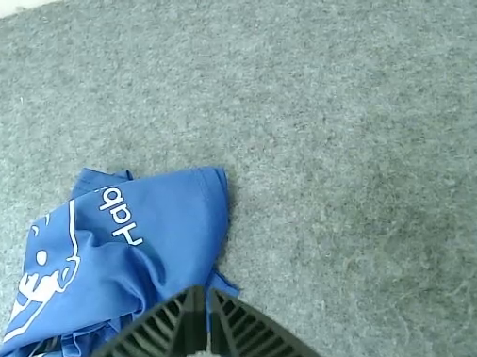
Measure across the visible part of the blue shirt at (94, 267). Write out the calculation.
Real size ≈ 19.6 cm
Opposite edges: (11, 313), (227, 195)
Apparent size = √((227 - 11)² + (313 - 195)²) = 246 px
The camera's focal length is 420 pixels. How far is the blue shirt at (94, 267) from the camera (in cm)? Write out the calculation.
Depth = focal length × real size / apparent size = 420 × 19.6 / 246 = 33.5 cm
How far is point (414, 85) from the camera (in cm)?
34.1
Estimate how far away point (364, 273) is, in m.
0.311
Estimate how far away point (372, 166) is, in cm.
33.1
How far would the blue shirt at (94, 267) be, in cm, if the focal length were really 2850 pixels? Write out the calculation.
Depth = focal length × real size / apparent size = 2850 × 19.6 / 246 = 227.1 cm
